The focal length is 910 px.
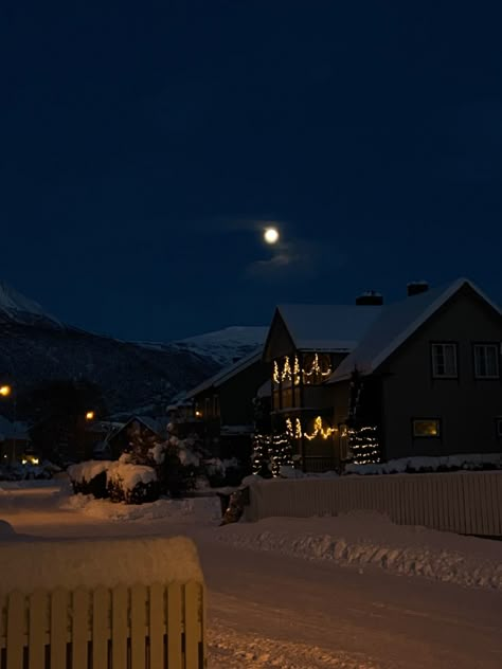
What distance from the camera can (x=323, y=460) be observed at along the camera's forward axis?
4250cm

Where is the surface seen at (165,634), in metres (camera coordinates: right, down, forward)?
(-0.50, 1.77, 5.38)

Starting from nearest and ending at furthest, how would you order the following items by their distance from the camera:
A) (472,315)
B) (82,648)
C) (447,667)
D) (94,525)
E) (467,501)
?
(82,648)
(447,667)
(467,501)
(94,525)
(472,315)

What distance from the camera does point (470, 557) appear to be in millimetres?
15141

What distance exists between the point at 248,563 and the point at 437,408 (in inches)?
843

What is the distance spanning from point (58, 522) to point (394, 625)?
70.4 feet

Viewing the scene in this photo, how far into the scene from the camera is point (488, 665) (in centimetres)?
849

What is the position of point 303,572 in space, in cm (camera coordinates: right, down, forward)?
(91, 414, 1586)

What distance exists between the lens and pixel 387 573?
15.3 metres

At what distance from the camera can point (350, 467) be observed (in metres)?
30.2

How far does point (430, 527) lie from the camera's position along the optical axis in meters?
19.2

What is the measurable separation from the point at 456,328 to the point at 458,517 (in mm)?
20512

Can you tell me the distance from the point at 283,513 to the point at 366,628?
598 inches

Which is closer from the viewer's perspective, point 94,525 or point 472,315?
point 94,525

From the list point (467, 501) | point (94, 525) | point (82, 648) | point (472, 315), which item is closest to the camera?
point (82, 648)

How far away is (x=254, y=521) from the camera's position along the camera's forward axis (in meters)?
26.7

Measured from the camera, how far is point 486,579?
45.2 feet

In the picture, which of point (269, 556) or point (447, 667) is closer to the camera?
point (447, 667)

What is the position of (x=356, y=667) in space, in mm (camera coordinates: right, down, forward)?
(960, 3034, 8297)

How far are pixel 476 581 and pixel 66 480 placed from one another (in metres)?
66.6

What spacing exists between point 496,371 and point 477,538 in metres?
22.0

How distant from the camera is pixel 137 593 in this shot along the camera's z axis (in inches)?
210

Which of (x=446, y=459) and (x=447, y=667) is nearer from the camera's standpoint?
(x=447, y=667)
